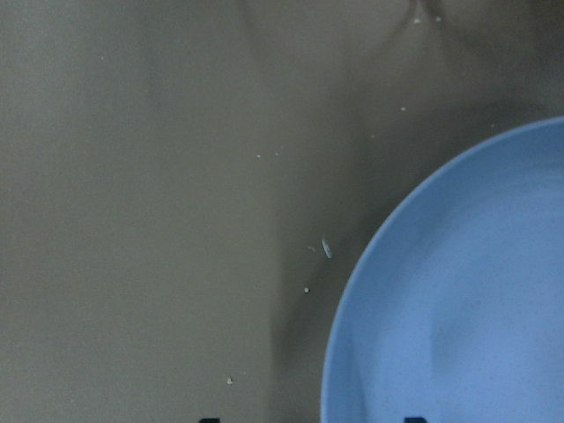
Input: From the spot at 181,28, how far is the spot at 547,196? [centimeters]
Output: 18.2
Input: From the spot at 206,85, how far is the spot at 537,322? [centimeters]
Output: 18.3
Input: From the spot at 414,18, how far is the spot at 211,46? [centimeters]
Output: 9.4
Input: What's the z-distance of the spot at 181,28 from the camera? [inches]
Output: 7.3
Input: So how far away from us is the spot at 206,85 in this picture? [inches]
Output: 7.3
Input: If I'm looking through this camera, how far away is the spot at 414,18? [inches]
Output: 7.4
